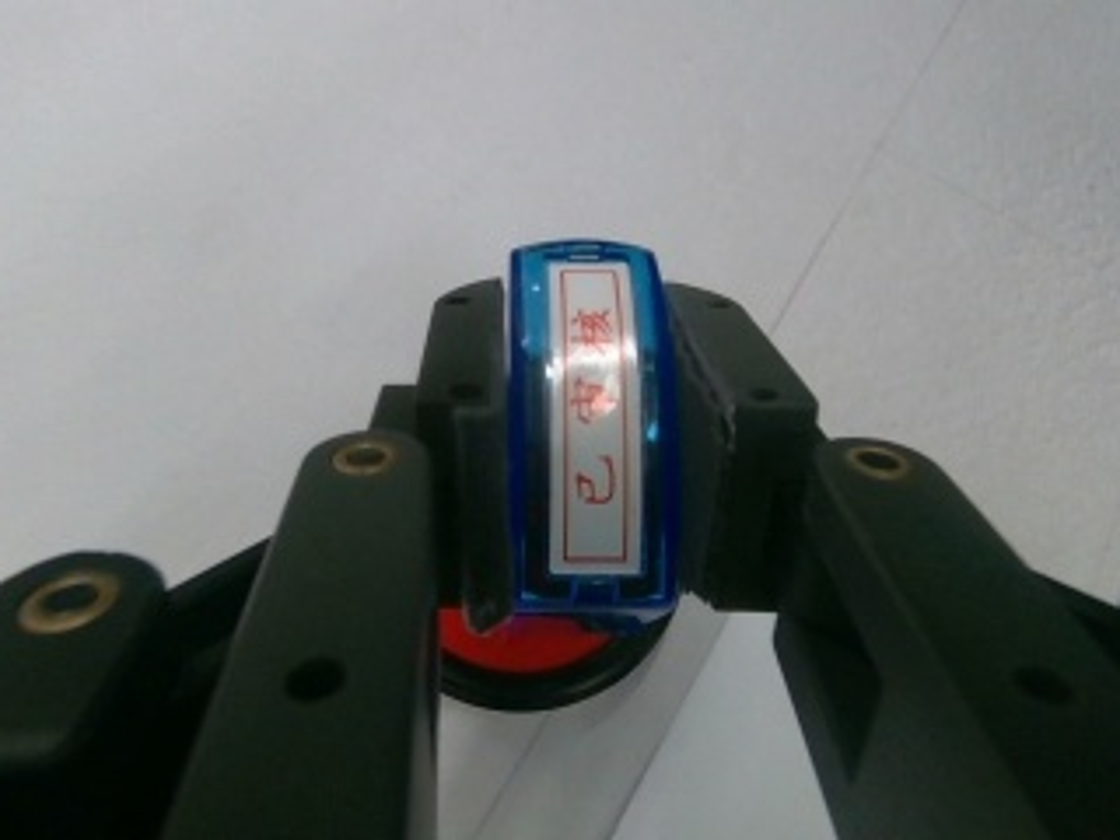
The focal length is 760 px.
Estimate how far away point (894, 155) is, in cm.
21.2
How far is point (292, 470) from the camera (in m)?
0.167
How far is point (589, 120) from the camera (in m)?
0.207
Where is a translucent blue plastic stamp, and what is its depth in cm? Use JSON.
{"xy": [593, 411], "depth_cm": 8.6}
